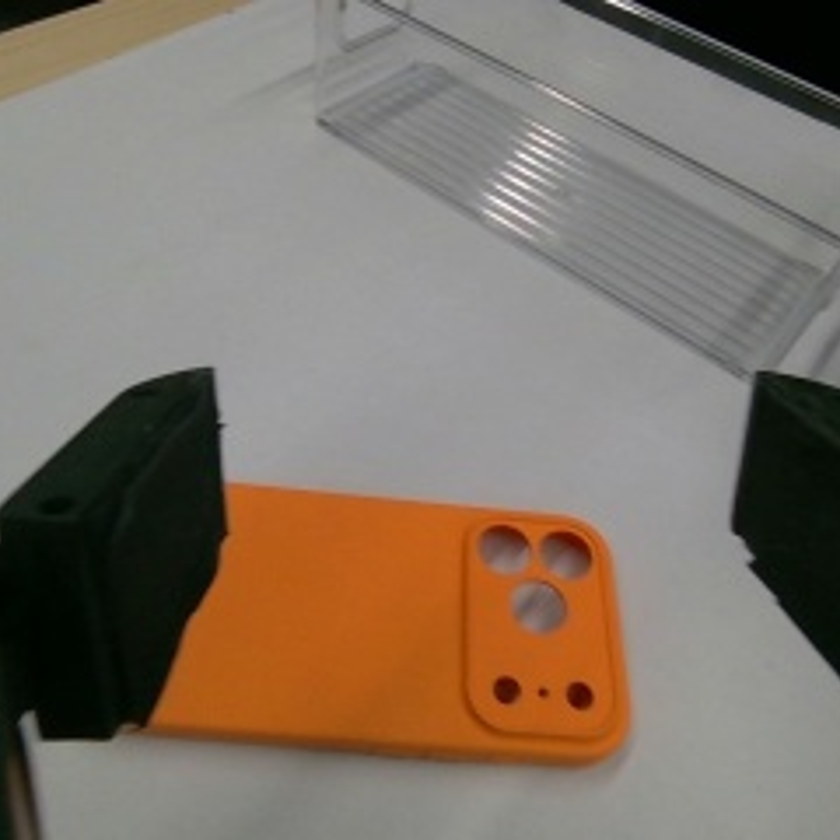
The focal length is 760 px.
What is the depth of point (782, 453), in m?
0.092
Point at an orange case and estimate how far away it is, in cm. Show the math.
Pixel: (404, 624)
Opposite edges: (386, 749), (408, 501)
Size in the image = √((408 - 386)² + (749 - 501)²) = 249 px
Actual size ≈ 7.3 cm
Depth = focal length · actual size / size in the image = 760 · 7.3 / 249 = 22.3 cm
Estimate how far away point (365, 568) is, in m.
0.226
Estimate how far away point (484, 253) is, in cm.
34.0
